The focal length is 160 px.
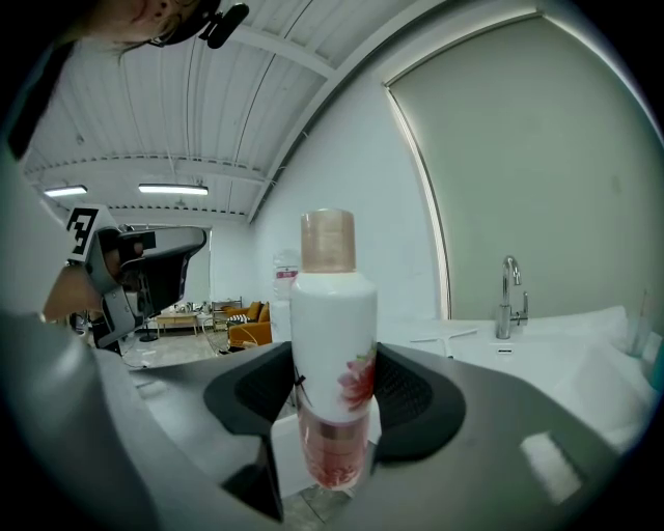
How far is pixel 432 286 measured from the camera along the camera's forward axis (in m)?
0.590

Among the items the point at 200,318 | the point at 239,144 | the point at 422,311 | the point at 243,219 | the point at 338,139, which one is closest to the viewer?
the point at 422,311

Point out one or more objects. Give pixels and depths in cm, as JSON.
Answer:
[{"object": "bottle", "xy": [332, 343], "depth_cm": 6.8}]

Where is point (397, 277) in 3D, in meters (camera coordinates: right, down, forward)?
(0.310, 0.063, 0.725)

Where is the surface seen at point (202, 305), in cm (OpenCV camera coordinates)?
(-306.6, 95.8, 296.5)

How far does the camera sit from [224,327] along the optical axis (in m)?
2.857

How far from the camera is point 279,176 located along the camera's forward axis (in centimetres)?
225.2

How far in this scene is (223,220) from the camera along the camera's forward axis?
3.459 metres

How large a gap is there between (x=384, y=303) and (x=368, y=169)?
0.791 metres

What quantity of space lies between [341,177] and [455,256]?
903mm

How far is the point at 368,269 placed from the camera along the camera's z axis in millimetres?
871

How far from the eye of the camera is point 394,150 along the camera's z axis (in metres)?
0.711

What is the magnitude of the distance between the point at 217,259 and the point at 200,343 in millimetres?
1970

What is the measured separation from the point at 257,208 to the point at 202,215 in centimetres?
149.2

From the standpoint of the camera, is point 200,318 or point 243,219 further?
point 243,219

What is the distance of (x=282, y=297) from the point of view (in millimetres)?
1361

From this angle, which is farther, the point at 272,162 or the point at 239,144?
the point at 272,162

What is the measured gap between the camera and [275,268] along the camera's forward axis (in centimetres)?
137.4
